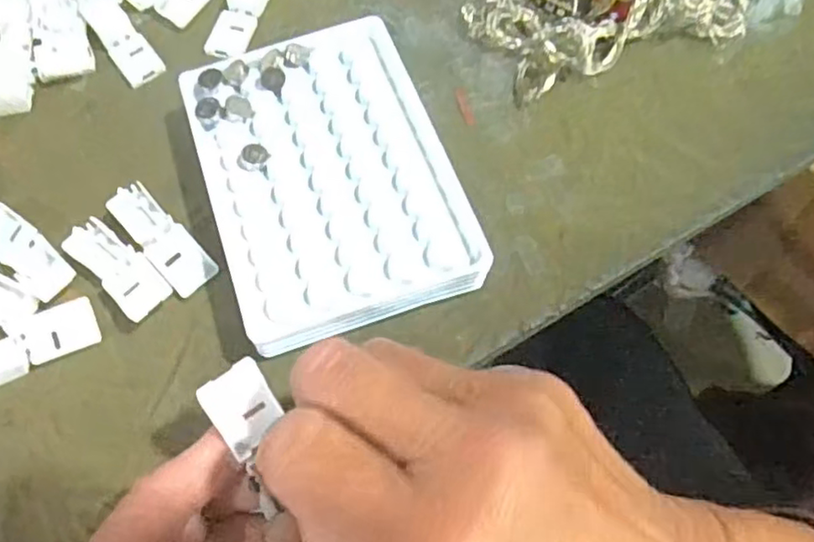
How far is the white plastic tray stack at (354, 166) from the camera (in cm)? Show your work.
Opposite edges: (285, 39), (378, 320)
Physical span ≈ 12.4 cm
Apparent span = √((378 - 285)² + (320 - 39)²) = 296 px
Focal length ≈ 650 px
Distance = focal length · physical span / apparent span = 650 · 12.4 / 296 = 27.2 cm
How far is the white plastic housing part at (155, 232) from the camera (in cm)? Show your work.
Opposite edges: (118, 187), (203, 286)
Physical span ≈ 5.5 cm
Apparent span = √((203 - 118)² + (286 - 187)²) = 130 px
Distance = focal length · physical span / apparent span = 650 · 5.5 / 130 = 27.5 cm
